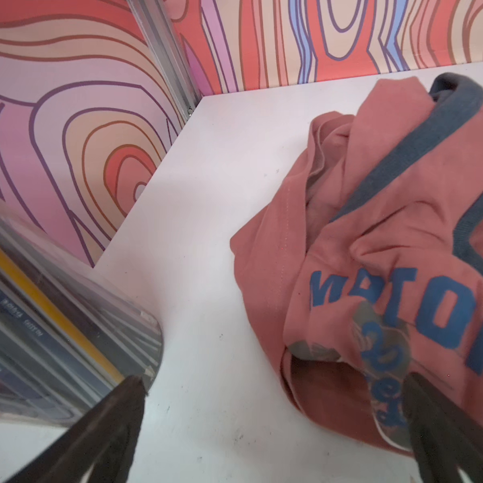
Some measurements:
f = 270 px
the blue lettering near (448, 334) lateral displacement from the fingertips: 0.069 meters to the right
remaining stroke from fingertips to the blue lettering near (448, 334): 0.015 meters
